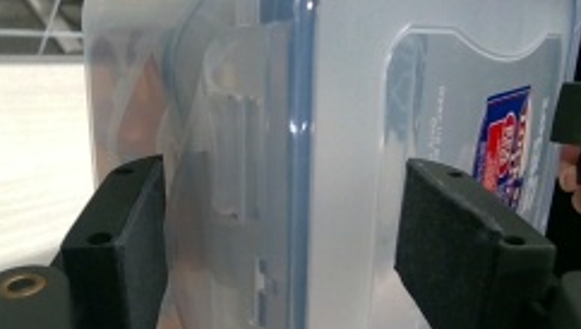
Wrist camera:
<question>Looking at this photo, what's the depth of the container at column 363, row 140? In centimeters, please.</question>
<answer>Approximately 12.4 centimeters</answer>
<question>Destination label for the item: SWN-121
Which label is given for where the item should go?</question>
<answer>SWN-121</answer>
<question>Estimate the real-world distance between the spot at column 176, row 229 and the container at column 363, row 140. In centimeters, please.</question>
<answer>Approximately 5.1 centimeters</answer>
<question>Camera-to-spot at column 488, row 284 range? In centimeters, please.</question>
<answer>Approximately 8.1 centimeters</answer>
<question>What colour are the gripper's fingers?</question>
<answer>Black</answer>
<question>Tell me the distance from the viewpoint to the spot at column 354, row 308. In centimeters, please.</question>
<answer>Approximately 13.9 centimeters</answer>
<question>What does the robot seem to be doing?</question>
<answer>It seems to be reaching to grasp a clear plastic container.</answer>
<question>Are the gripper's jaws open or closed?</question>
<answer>The jaws are open, with a gap between them.</answer>
